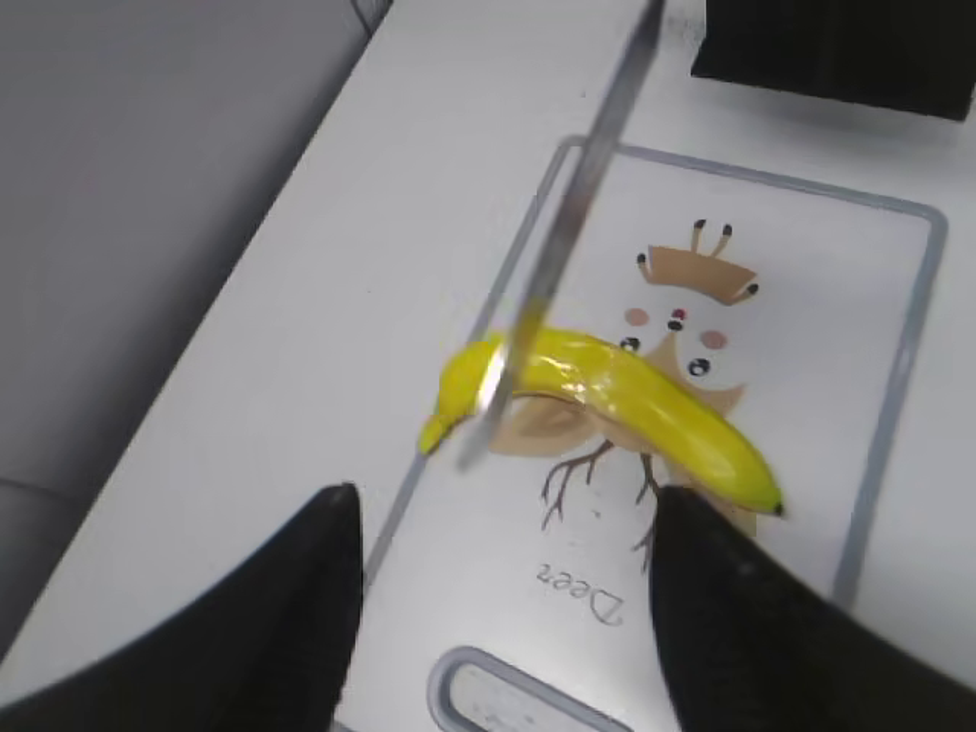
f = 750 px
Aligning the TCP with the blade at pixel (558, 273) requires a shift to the right.
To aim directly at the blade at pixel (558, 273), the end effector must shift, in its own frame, down.
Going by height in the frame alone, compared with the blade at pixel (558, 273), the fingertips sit lower.
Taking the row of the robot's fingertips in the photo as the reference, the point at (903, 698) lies below it.
